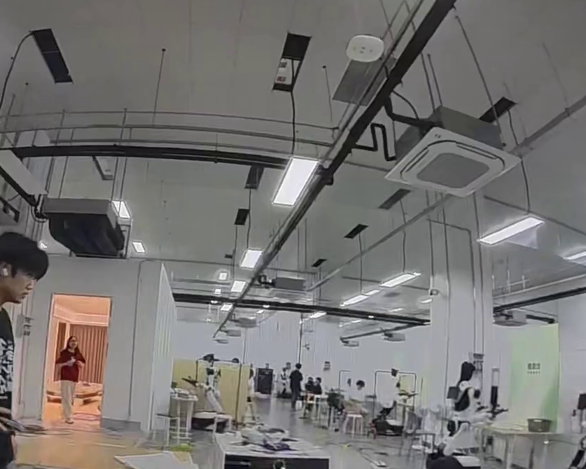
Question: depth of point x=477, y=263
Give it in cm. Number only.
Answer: 771.0

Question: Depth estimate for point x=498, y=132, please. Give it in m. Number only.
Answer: 3.694

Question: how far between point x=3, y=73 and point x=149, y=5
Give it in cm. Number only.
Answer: 260.2

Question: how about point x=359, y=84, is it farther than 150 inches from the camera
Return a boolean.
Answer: True

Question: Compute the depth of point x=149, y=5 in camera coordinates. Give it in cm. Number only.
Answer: 427.3

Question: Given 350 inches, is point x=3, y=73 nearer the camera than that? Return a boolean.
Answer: True

